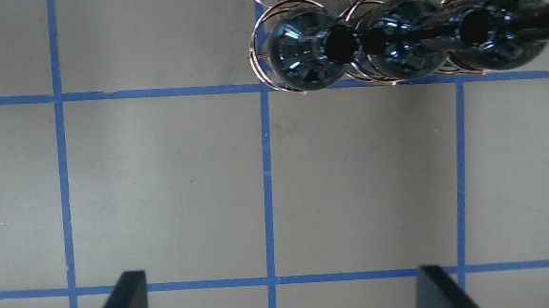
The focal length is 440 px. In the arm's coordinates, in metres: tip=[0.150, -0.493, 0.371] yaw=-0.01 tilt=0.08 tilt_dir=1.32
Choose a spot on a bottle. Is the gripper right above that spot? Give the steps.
Bottle: at (310, 46)
Going straight down, the gripper lands at: (251, 157)
Offset right in the image: about 0.034 m
Offset up in the image: about 0.100 m
Image right, in the arm's axes = (cos(yaw), sin(yaw)) = (cos(-0.01), sin(-0.01)) = (1.000, -0.010)
Image up, in the arm's axes = (-sin(yaw), cos(yaw)) = (0.010, 1.000)
Move = offset right * image right + offset up * image up = 0.034 * (1.000, -0.010) + 0.100 * (0.010, 1.000) = (0.035, 0.100) m
Target = tip + move = (0.150, -0.493) + (0.035, 0.100) = (0.185, -0.393) m
Distance to move = sqrt(0.035^2 + 0.100^2) = 0.106 m
Lined up (within 0.02 m)? 0.106 >= 0.02, so no
